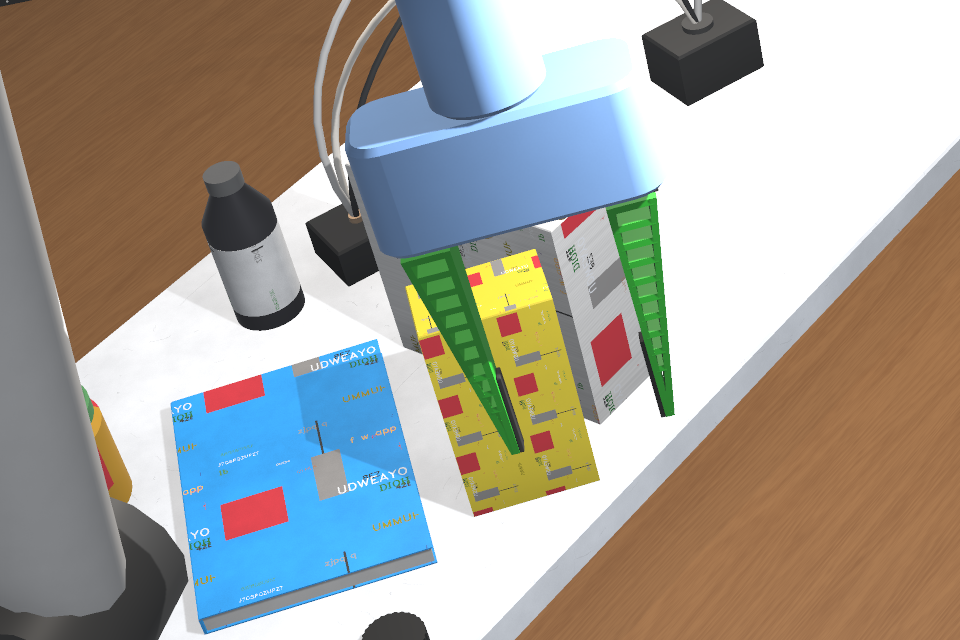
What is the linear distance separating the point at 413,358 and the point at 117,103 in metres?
2.379

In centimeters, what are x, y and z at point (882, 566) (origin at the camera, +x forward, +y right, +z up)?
(262.5, 49.1, -30.1)

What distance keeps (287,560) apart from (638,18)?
0.713 metres

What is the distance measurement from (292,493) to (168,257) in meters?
1.997

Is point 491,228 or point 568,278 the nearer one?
point 491,228

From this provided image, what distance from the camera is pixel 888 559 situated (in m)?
2.631

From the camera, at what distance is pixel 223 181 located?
1.663 metres

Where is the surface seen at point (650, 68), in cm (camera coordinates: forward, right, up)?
(187.6, 14.9, 21.9)

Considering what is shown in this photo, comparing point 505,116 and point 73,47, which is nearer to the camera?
point 505,116

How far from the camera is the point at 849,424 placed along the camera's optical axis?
2.832 meters

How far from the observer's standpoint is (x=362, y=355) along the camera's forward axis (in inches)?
65.16

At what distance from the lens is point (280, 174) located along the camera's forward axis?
361.4cm

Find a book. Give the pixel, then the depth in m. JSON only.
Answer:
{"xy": [297, 487], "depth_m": 1.552}

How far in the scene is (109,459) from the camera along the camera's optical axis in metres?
1.572

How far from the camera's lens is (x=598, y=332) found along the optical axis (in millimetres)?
1520

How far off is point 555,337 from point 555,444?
0.092 metres

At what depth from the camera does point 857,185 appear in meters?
1.706
